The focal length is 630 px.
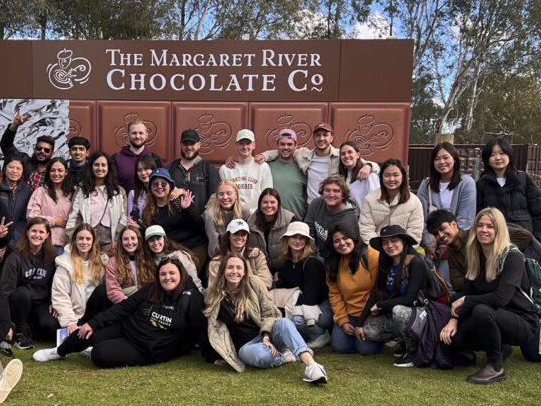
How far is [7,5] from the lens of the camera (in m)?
19.4

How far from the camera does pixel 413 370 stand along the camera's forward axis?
485cm

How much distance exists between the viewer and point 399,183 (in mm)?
5392

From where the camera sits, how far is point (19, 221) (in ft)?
18.5

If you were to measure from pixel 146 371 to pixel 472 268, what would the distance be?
2.48m

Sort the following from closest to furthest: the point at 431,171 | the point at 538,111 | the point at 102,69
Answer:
the point at 431,171, the point at 102,69, the point at 538,111

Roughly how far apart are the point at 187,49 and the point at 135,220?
8.92 feet

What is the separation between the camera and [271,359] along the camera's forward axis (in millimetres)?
4592

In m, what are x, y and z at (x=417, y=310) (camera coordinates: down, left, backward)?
(0.80, -1.08, -4.92)

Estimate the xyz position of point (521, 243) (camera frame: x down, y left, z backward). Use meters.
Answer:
(0.31, -1.93, -5.21)

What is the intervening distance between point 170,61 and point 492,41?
87.8 ft

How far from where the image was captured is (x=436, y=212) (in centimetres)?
500

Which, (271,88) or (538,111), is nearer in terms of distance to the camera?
(271,88)

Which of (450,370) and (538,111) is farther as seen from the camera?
(538,111)

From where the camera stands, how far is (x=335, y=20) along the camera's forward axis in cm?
3041

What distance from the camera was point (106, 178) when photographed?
5611 millimetres

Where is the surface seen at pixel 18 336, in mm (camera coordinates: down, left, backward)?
(1133, 2122, -5078)

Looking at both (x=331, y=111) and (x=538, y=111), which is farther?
(x=538, y=111)

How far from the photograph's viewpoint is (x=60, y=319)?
499cm

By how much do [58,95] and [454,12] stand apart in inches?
1057

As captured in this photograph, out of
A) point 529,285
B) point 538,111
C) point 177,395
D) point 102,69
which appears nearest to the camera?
point 177,395

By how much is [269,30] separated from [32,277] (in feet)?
72.1

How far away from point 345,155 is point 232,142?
196 cm
